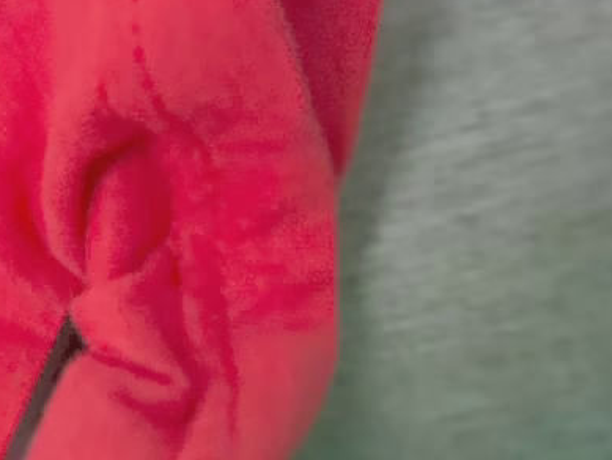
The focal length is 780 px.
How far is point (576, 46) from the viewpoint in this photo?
0.097 metres

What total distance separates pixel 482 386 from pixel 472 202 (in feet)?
0.070

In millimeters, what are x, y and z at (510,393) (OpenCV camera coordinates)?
(23, 19, 94)

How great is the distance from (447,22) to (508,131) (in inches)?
0.59

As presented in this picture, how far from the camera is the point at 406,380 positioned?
9.5 centimetres

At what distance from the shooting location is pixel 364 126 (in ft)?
0.325

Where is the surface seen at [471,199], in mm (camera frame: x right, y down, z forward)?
(19, -3, 97)

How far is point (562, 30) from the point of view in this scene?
0.097 m

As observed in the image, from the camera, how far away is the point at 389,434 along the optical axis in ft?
0.311

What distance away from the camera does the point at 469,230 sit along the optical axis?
96 mm

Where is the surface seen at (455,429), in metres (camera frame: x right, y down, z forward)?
(0.017, 0.023, 0.094)

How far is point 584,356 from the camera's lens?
0.307 ft

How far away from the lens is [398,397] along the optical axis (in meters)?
0.095

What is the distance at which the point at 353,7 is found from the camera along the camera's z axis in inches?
3.68
